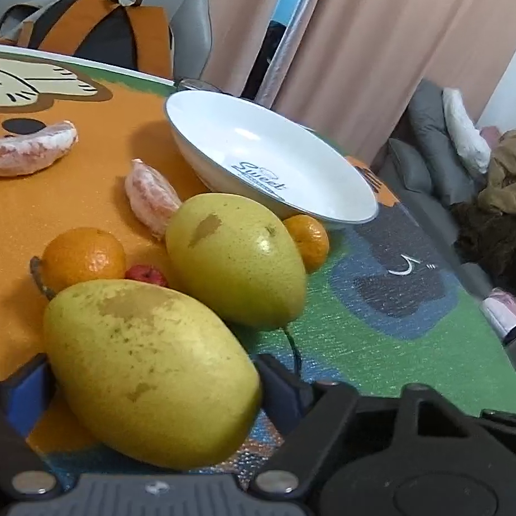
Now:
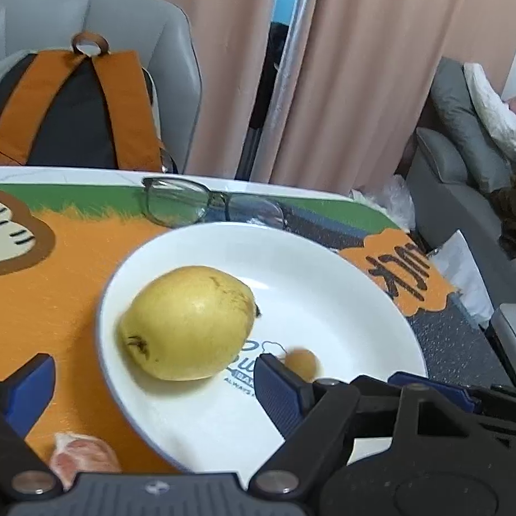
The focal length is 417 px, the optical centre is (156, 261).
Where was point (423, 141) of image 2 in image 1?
[394, 150]
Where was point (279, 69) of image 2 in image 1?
[271, 63]
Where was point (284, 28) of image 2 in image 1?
[281, 28]
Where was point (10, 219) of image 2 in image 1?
[77, 79]
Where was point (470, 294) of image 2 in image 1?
hidden
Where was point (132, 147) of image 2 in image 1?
hidden
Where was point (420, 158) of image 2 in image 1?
[389, 165]
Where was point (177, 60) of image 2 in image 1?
[195, 21]
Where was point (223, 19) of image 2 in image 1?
[229, 8]
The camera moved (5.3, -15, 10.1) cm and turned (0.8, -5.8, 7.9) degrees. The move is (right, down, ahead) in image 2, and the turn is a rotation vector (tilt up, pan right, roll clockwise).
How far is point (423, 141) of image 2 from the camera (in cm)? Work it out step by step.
In image 1: (394, 150)
Lens distortion: too large to triangulate
Estimated depth ~ 160.0 cm
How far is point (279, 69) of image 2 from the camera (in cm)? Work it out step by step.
In image 1: (271, 63)
Lens distortion: too large to triangulate
Estimated depth ~ 146.3 cm
